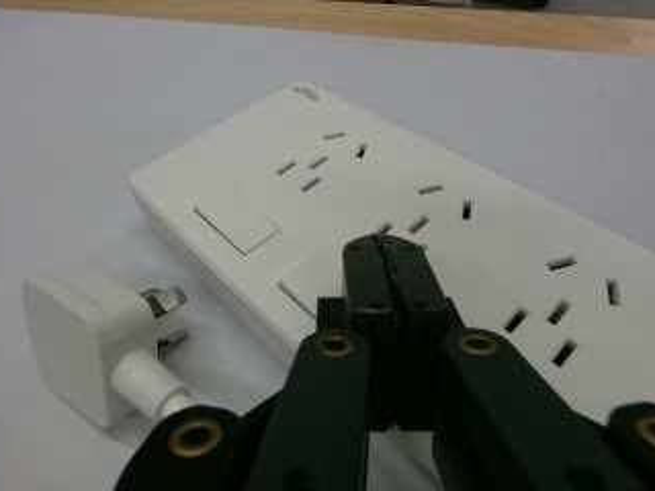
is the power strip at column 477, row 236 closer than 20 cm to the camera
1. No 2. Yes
2.
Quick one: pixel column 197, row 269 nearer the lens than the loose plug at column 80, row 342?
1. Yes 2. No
2.
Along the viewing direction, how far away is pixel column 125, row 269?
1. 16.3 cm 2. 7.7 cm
1.
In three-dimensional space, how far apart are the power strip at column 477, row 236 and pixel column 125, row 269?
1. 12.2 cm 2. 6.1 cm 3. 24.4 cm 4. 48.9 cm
1.
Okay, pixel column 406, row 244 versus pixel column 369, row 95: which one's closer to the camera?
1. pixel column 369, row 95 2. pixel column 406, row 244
2.
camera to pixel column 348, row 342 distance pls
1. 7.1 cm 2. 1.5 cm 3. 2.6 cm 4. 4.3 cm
1.
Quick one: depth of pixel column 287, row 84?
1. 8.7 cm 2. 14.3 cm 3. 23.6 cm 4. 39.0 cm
3.
